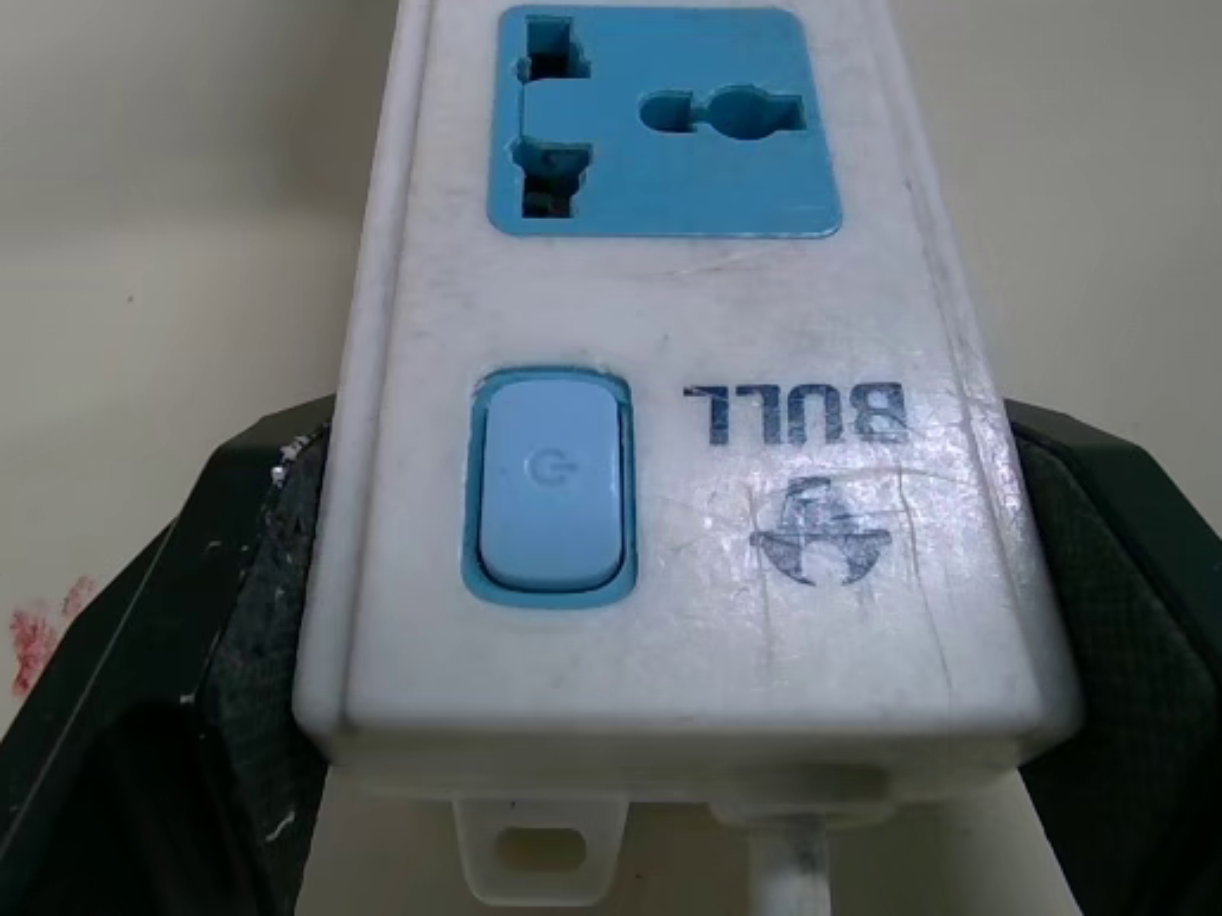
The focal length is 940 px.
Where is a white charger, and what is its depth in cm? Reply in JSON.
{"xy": [679, 535], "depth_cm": 7.0}
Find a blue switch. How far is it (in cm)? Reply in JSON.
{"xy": [551, 454], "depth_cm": 7.3}
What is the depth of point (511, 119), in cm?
9.3
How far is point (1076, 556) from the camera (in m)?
0.069
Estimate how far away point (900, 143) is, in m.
0.092
